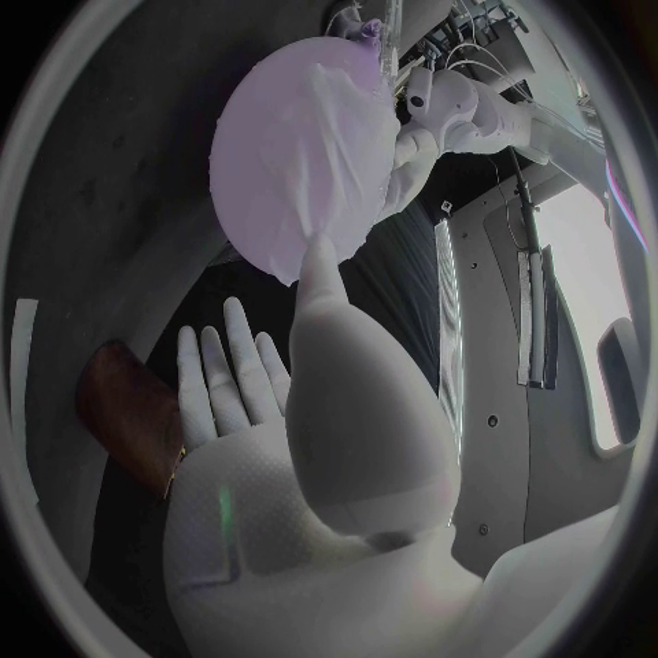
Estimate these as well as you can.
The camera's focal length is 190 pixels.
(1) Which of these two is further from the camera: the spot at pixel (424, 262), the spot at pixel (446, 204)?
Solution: spot at pixel (446, 204)
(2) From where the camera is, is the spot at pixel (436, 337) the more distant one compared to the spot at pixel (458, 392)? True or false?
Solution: true
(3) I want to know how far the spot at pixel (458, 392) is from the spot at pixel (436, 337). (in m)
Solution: 0.47
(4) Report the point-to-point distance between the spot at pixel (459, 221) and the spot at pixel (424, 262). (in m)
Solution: 1.11
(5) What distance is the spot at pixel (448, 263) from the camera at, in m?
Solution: 1.94
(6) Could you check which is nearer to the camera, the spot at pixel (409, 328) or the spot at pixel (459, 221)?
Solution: spot at pixel (409, 328)
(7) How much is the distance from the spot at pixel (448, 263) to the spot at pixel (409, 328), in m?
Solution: 1.32
